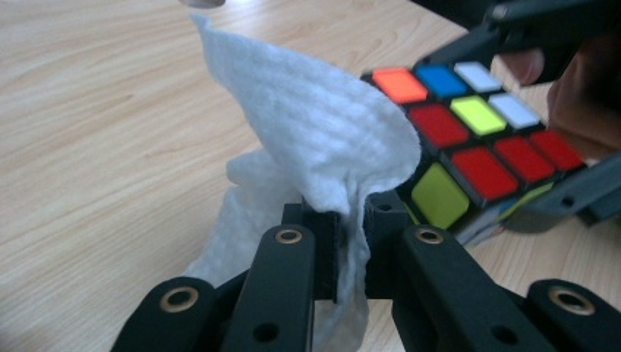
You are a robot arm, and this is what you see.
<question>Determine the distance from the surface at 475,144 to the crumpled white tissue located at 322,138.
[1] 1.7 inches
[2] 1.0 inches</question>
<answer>1</answer>
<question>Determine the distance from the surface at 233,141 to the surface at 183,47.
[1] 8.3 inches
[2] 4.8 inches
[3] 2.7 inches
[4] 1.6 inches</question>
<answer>2</answer>
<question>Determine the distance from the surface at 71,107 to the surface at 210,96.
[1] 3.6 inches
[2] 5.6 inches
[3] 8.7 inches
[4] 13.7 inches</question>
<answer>1</answer>
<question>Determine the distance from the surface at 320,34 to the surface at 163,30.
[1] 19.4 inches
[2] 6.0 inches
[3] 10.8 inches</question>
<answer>2</answer>
